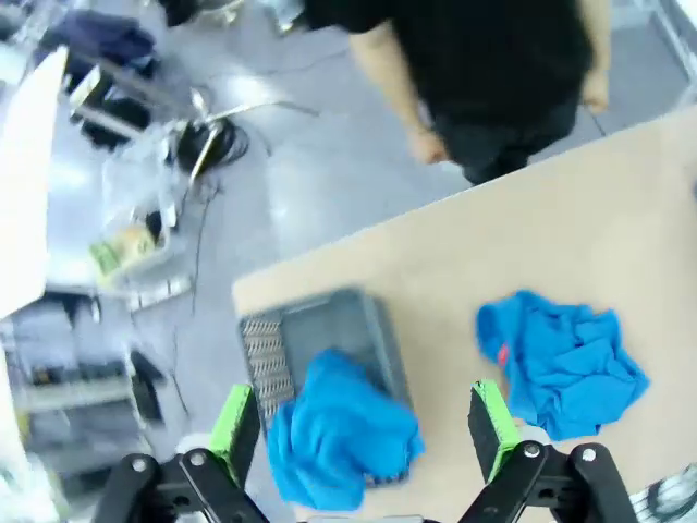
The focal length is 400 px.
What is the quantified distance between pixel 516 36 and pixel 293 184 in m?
1.370

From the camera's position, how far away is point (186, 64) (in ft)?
6.911

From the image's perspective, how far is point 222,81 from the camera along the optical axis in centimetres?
196.7

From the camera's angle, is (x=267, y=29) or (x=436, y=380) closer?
(x=436, y=380)

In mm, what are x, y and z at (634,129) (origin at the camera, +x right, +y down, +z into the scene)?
(485, -228, 521)

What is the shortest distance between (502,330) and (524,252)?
142 mm

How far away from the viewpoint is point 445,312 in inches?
24.23

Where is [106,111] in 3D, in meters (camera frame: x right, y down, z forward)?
(-1.403, -0.871, 1.856)

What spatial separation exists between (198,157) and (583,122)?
69.47 inches

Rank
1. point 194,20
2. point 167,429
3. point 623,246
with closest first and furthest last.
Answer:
point 623,246, point 167,429, point 194,20

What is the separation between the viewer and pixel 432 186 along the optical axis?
59.85 inches

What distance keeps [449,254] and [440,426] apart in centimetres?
28.3

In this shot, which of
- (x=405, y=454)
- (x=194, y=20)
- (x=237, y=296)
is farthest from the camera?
(x=194, y=20)

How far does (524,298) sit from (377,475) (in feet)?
1.106

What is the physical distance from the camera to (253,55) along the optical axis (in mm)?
1911

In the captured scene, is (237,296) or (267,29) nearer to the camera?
(237,296)

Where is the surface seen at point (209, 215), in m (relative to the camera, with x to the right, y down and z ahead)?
(-0.699, -0.238, 1.880)

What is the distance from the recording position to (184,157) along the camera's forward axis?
6.424 feet

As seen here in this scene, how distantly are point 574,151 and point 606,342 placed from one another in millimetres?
308

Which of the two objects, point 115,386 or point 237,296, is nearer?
point 237,296

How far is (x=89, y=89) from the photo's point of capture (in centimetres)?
182.3

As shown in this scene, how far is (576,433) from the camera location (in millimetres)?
502

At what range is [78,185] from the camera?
2429 millimetres
